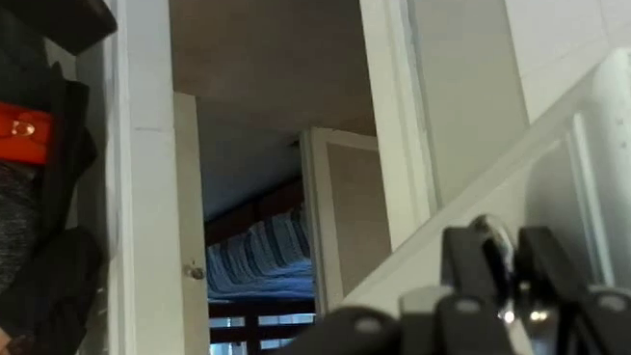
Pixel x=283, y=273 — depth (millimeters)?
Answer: 4956 millimeters
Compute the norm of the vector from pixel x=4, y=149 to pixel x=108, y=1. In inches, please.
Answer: 20.1 inches
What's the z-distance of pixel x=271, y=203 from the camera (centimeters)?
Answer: 502.8 centimeters
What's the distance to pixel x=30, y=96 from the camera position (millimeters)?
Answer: 1681 millimeters
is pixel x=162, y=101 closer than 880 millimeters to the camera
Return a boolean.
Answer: False
